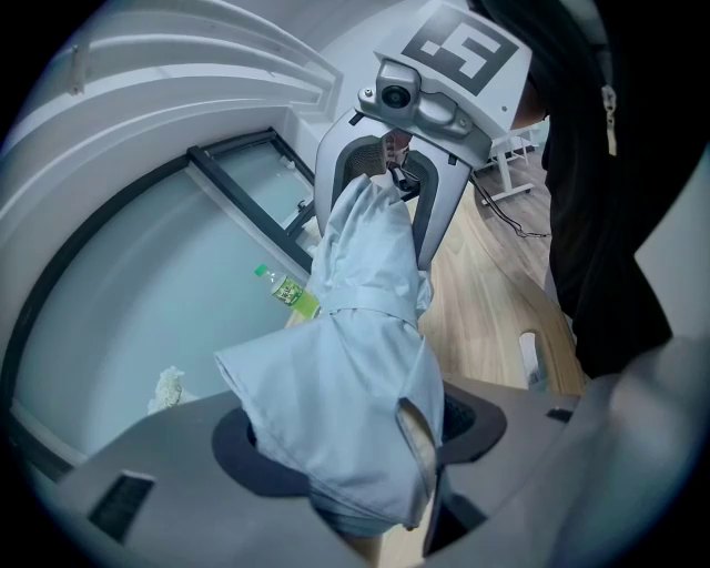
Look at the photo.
Find the distance between the spot at column 374, row 161 and the camera. (in inches) Format: JSON
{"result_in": 5.2}

At what distance from the camera does the spot at column 279, row 263 appear (inches)? Format: JSON
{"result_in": 43.1}

Find out if the spot at column 505, row 306 is farther than 4 inches from the camera
Format: JSON
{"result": true}

Depth reading at the spot at column 272, row 302 (inches)? Format: JSON
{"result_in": 38.8}

depth of the spot at column 326, row 276
(in inches) Format: JSON
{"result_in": 4.4}

the spot at column 246, row 287 further than 75 inches from cam
Format: JSON
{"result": false}

